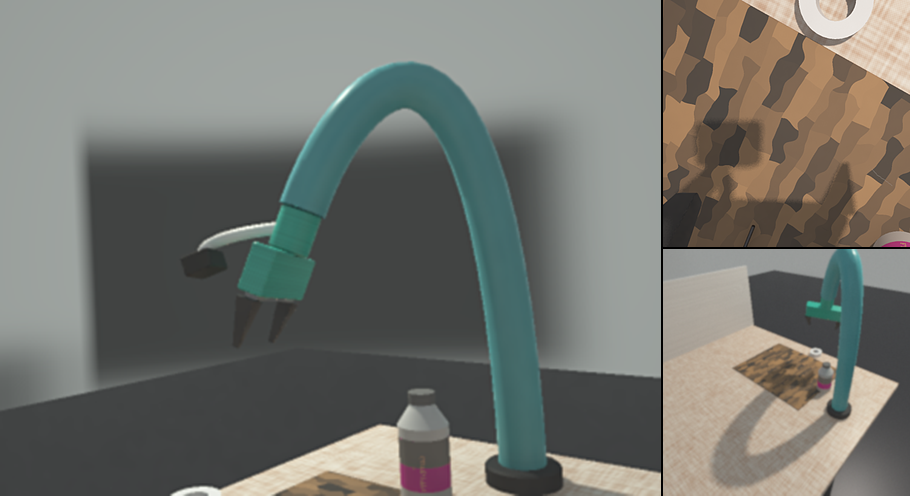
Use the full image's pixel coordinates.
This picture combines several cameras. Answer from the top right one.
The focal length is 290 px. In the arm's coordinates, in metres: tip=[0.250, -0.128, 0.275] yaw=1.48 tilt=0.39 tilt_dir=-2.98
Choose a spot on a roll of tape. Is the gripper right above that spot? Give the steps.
Roll of tape: at (835, 28)
Going straight down, the gripper lands at: (866, 86)
Offset right in the picture: about -0.027 m
Offset up in the picture: about 0.050 m
Picture right, in the arm's axes = (cos(yaw), sin(yaw)) = (cos(1.48), sin(1.48)) = (0.091, 0.996)
Picture up, in the arm's axes = (-sin(yaw), cos(yaw)) = (-0.996, 0.091)
Move = offset right * picture right + offset up * picture up = -0.027 * (0.091, 0.996) + 0.050 * (-0.996, 0.091) = (-0.052, -0.022) m
Goal = tip + move = (0.250, -0.128) + (-0.052, -0.022) = (0.198, -0.150) m
Distance to move = sqrt((-0.052)^2 + (-0.022)^2) = 0.056 m
Lined up (within 0.02 m)? 0.056 >= 0.02, so no
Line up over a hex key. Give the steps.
Hex key: at (749, 235)
Going straight down, the gripper lands at: (866, 86)
Offset right in the picture: about -0.123 m
Offset up in the picture: about -0.174 m
Picture right, in the arm's axes = (cos(yaw), sin(yaw)) = (cos(1.48), sin(1.48)) = (0.091, 0.996)
Picture up, in the arm's axes = (-sin(yaw), cos(yaw)) = (-0.996, 0.091)
Move = offset right * picture right + offset up * picture up = -0.123 * (0.091, 0.996) + (-0.174) * (-0.996, 0.091) = (0.162, -0.138) m
Goal = tip + move = (0.250, -0.128) + (0.162, -0.138) = (0.412, -0.266) m
Distance to move = sqrt(0.162^2 + (-0.138)^2) = 0.213 m
Lined up to begin with (within 0.02 m)? 0.213 >= 0.02, so no
